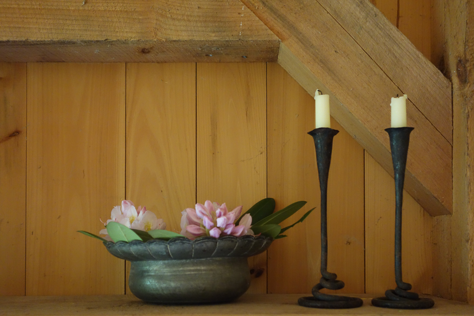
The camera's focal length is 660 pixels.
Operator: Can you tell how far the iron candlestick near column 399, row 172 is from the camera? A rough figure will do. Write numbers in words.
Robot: Ninety-seven centimetres.
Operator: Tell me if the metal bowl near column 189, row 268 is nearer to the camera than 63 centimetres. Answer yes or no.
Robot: No.
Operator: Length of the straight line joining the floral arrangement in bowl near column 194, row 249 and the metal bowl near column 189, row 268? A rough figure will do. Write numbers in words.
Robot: Three centimetres.
